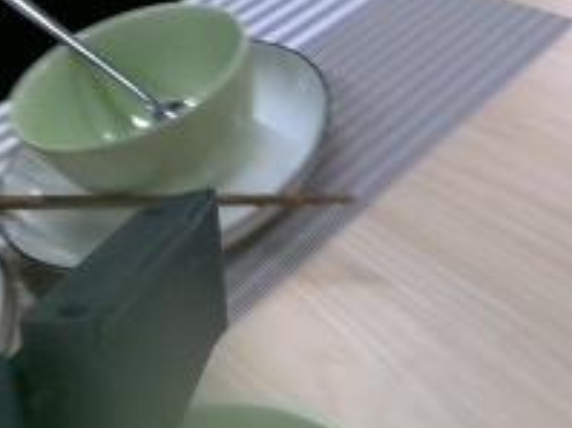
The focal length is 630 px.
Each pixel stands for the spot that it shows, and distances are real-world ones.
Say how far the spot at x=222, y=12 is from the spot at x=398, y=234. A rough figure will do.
6 in.
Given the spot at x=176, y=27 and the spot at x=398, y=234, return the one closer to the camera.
The spot at x=398, y=234.
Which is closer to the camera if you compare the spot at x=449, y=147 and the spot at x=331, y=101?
The spot at x=449, y=147.
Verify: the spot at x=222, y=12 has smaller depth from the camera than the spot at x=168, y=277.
Nope.
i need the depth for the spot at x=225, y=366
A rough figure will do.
11 in.
